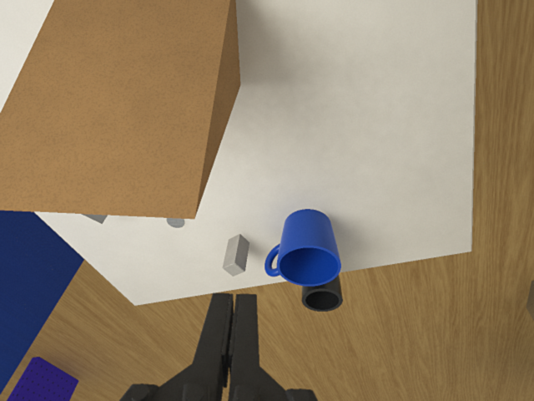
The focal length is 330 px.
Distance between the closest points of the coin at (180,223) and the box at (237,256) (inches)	2.4 inches
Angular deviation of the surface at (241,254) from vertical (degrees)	0°
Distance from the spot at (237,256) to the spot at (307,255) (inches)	3.5 inches
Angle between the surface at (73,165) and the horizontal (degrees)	65°
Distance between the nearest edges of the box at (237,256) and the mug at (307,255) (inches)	0.9 inches
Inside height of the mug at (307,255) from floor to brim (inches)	2.3 inches
